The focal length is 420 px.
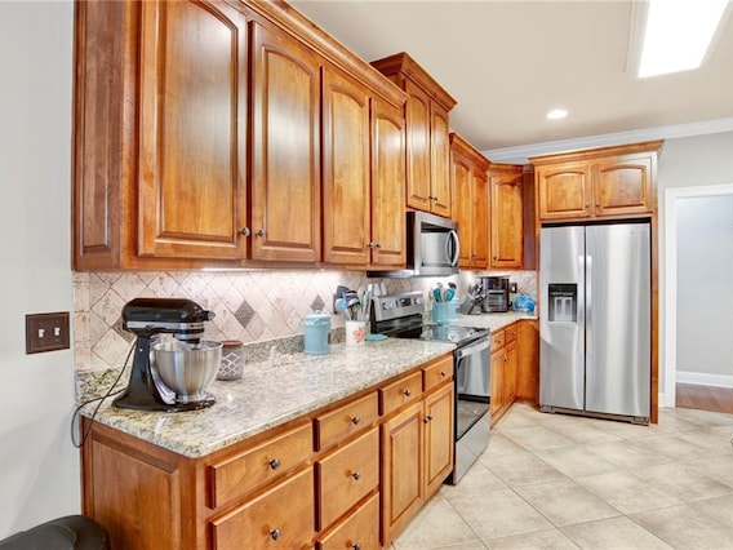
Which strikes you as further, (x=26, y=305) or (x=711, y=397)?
(x=711, y=397)

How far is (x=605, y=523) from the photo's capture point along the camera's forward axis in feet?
7.37

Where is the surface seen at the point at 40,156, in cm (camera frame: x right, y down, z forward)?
(-101, -37, 127)

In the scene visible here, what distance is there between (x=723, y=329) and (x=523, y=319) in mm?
2662

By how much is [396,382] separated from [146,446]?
1058 mm

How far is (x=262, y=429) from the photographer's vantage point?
1.15m

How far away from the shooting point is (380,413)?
177 centimetres

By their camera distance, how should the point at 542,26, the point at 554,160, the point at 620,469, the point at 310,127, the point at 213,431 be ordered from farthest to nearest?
the point at 554,160 > the point at 620,469 > the point at 542,26 > the point at 310,127 > the point at 213,431

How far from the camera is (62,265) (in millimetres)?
1314

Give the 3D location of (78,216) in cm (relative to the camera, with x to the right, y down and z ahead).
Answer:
(-92, -19, 131)

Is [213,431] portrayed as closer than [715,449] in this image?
Yes

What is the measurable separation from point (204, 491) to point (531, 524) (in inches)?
73.9

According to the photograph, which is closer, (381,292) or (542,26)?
(542,26)

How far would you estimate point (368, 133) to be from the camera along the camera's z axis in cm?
221

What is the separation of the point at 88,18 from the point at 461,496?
9.11ft

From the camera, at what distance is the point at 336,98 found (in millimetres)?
1983

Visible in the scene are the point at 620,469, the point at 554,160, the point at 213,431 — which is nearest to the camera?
the point at 213,431

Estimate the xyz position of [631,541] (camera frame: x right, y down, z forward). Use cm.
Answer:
(127, 128, 210)

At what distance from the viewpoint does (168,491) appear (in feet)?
3.51

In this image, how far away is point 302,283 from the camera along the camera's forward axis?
2297mm

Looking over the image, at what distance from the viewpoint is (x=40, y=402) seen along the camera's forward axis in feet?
4.13

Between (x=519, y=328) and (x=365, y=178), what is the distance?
264 cm

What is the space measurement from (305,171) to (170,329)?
88 centimetres
